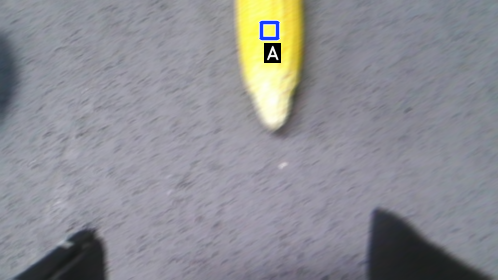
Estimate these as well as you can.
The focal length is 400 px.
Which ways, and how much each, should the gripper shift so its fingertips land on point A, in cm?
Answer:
2.1 cm to the right / 4.6 cm up / 18.9 cm forward
